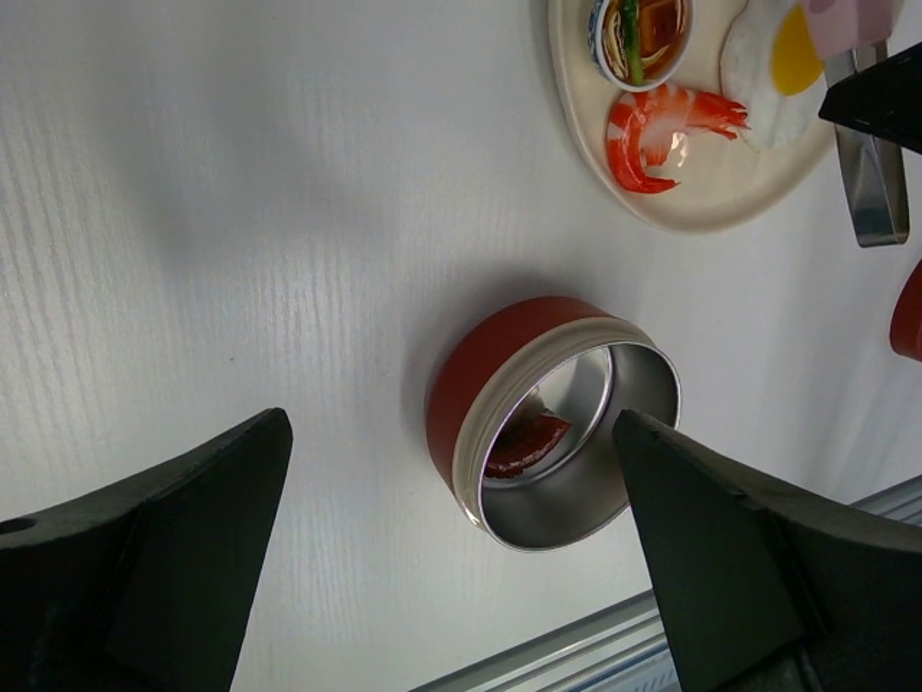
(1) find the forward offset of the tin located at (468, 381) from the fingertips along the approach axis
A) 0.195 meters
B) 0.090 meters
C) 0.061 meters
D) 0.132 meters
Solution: C)
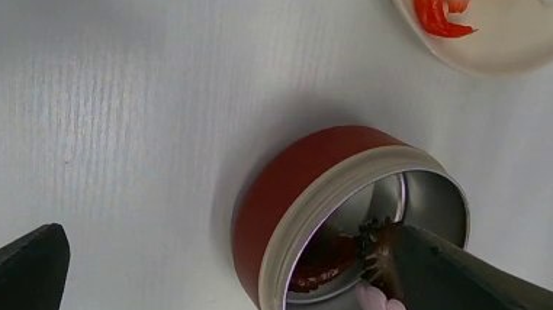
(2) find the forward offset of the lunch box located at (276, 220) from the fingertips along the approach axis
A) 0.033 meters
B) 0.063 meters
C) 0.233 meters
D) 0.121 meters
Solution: B)
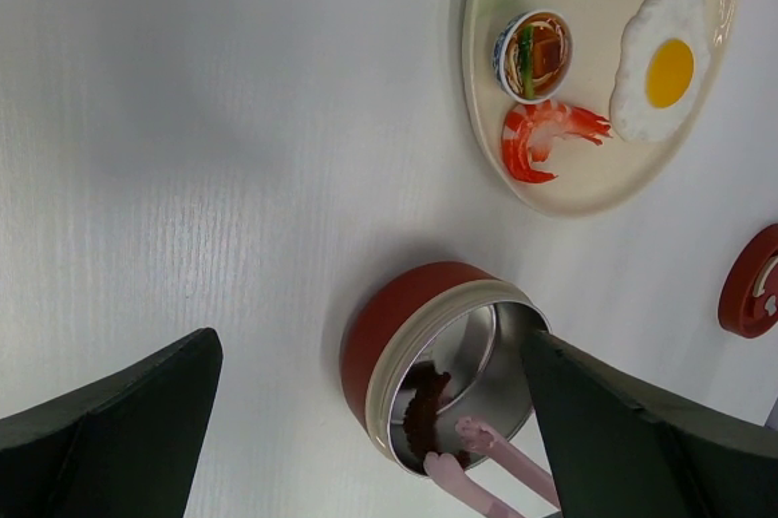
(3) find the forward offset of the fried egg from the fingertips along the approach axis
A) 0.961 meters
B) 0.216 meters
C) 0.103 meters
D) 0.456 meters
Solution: B)
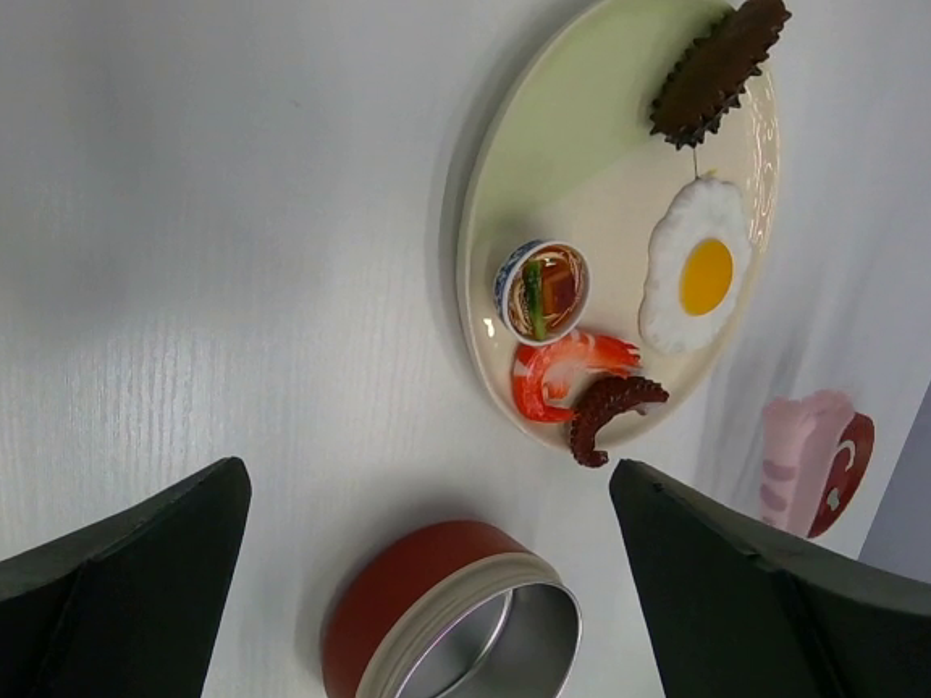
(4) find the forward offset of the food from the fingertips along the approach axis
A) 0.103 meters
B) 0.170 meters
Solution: B)
